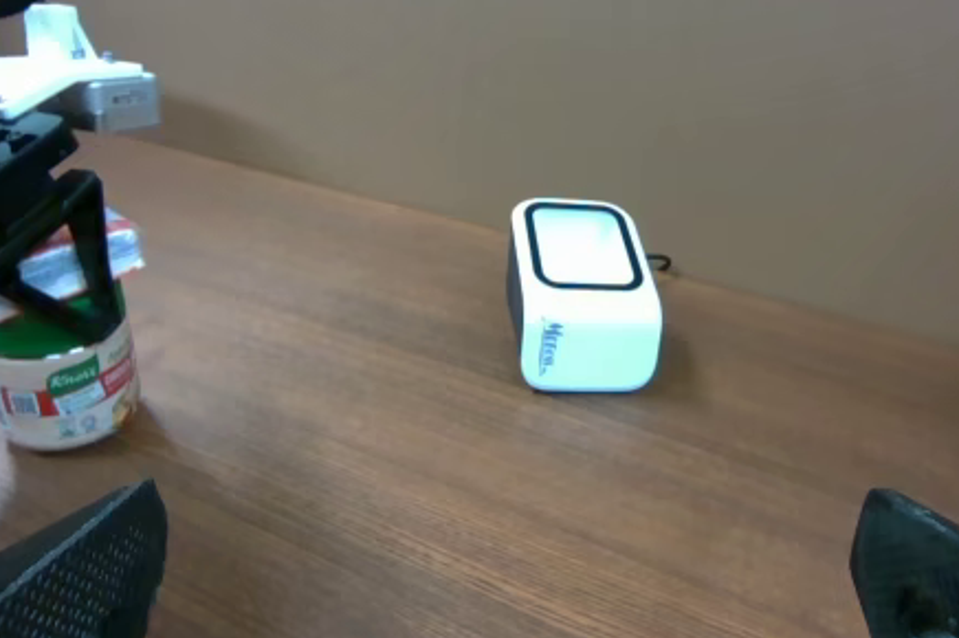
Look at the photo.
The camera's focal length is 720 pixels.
* **fingertip-to-jar distance:** 323 mm.
* **the white box-shaped barcode scanner left-right relation to gripper:** Right.
